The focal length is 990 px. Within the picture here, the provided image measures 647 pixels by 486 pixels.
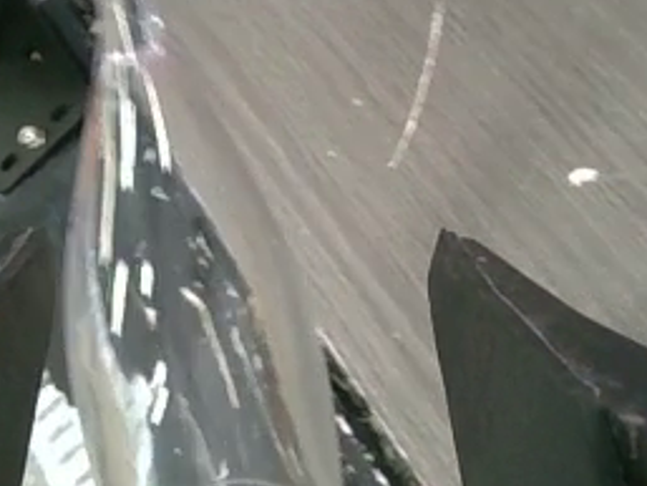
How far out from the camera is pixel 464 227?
375 millimetres

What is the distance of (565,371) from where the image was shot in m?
0.094

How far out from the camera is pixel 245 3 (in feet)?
1.382

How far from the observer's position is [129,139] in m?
0.182

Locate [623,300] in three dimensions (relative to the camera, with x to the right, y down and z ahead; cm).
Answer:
(10.3, 1.9, 35.2)

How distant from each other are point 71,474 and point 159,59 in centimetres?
28.9

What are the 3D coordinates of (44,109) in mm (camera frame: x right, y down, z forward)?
(-130, -62, 448)

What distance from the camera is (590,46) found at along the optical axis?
0.364 metres

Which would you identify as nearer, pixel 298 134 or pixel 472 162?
pixel 472 162

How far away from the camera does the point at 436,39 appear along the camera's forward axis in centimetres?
38.6

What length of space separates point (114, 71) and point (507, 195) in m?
0.218

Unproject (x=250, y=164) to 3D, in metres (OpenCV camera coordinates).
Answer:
(-0.031, -0.033, 0.412)

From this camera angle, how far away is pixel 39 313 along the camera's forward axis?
0.135 meters

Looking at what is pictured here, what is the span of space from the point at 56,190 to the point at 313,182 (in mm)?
126

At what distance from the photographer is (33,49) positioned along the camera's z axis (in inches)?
18.01

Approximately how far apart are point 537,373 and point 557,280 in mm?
272

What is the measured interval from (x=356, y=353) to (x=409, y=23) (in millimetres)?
131

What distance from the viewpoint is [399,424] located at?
0.377 meters

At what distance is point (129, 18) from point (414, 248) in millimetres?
220

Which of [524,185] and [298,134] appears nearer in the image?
[524,185]
